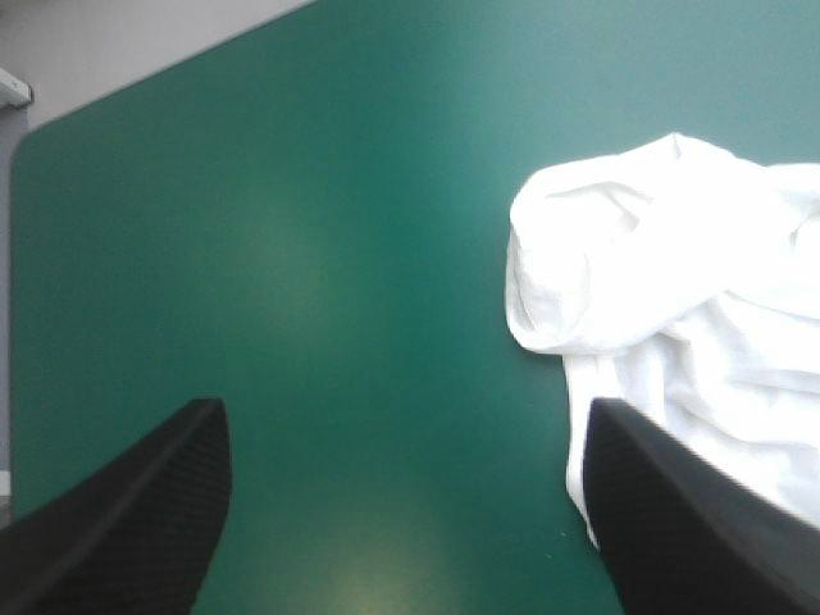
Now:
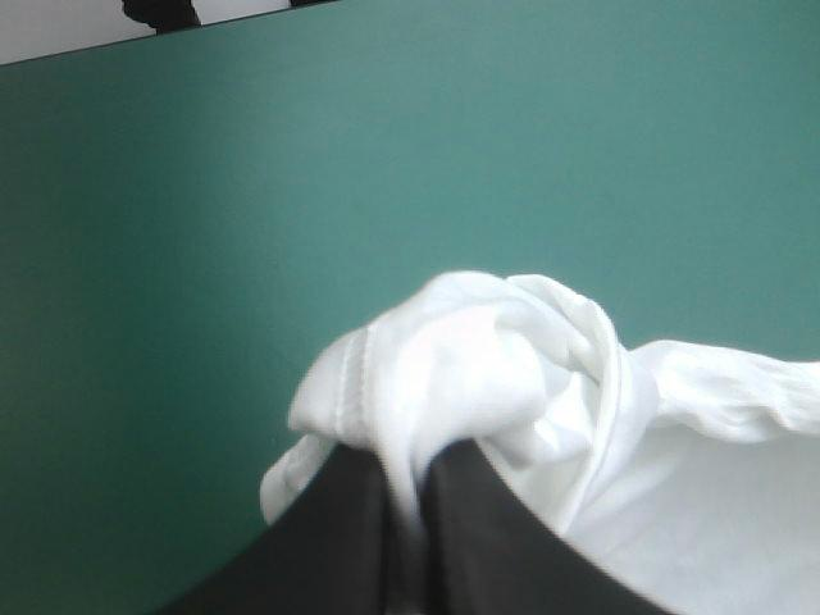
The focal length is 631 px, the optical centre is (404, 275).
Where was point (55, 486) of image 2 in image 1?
[352, 335]
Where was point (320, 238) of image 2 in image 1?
[563, 107]
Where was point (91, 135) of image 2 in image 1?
[354, 44]
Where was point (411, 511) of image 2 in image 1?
moved
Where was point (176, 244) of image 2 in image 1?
[429, 130]
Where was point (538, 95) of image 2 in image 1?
out of view
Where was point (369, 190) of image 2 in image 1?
[614, 49]
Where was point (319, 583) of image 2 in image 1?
on the gripper
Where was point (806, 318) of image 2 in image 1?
out of view
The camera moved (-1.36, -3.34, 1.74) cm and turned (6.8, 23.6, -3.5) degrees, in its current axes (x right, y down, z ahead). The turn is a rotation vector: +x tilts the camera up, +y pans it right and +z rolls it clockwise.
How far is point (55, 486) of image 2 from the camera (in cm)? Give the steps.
In image 1: (352, 335)
Lens distortion: small
Without the rotation = (352, 335) rotated by (-6.8, -23.6, 3.5) degrees = (53, 414)
Disparity in y = 414 - 486 = -72 px
Pixels from centre = 414 - 275 = 139 px
Depth = (focal length × move down - pixels from centre × move ahead) / disparity = (631 × (-3.34) - 139 × 1.74) / (-72) = (-2107.54 - 241.86) / (-72) = -2349.4 / (-72) = 32.6 cm
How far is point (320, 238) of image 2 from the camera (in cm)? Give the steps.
In image 1: (563, 107)
Lens distortion: small
Without the rotation = (563, 107) rotated by (-6.8, -23.6, 3.5) degrees = (305, 190)
Disparity in y = 190 - 238 = -48 px
Pixels from centre = 190 - 275 = -85 px
Depth = (focal length × move down - pixels from centre × move ahead) / disparity = (631 × (-3.34) - (-85) × 1.74) / (-48) = (-2107.54 - (-147.9)) / (-48) = -1959.64 / (-48) = 40.8 cm
